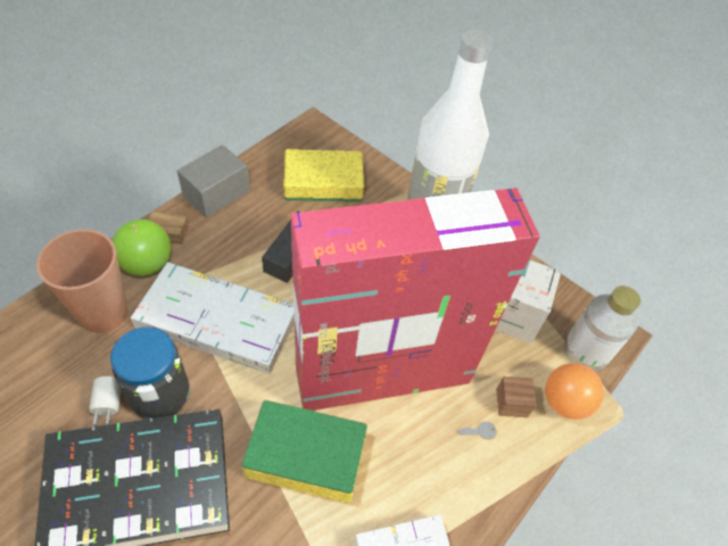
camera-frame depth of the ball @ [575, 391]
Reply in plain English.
The depth is 2.2 feet.

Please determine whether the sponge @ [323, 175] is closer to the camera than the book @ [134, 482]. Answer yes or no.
No.

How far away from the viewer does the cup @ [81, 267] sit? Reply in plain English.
Somewhere near 2.4 feet.

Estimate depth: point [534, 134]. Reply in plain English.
Close to 6.7 feet.

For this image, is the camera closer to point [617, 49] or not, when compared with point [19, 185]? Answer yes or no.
No.

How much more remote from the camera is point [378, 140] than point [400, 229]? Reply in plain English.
4.8 feet behind.

